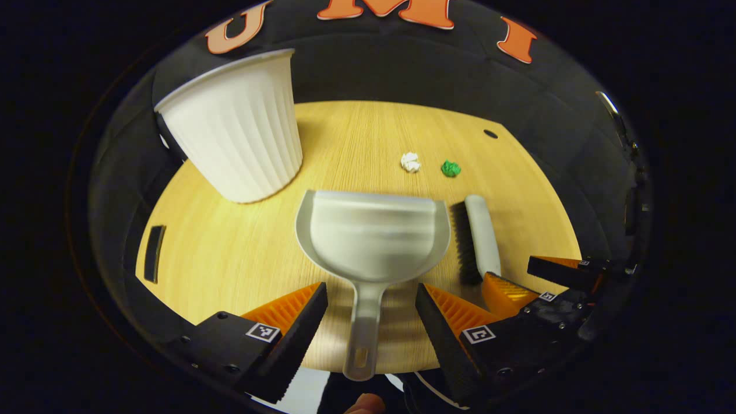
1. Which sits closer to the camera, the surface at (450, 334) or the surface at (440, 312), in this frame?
The surface at (450, 334).
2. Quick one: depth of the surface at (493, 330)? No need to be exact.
About 2 inches.
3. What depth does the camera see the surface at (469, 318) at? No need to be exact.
About 3 inches.
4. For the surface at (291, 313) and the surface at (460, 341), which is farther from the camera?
The surface at (291, 313).
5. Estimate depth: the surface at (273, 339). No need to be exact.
About 2 inches.
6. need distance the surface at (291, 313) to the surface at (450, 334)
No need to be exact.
About 4 inches.
